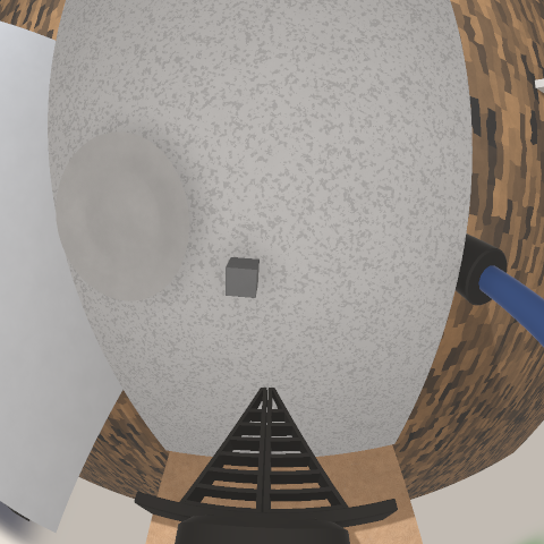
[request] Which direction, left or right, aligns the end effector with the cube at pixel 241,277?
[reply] Left
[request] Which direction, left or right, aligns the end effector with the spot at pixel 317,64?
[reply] Right
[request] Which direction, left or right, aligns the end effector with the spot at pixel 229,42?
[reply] Left
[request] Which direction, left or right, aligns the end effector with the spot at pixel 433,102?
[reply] Right
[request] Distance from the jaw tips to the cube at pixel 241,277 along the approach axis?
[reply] Approximately 5.3 inches
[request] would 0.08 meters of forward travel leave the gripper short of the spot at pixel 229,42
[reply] Yep
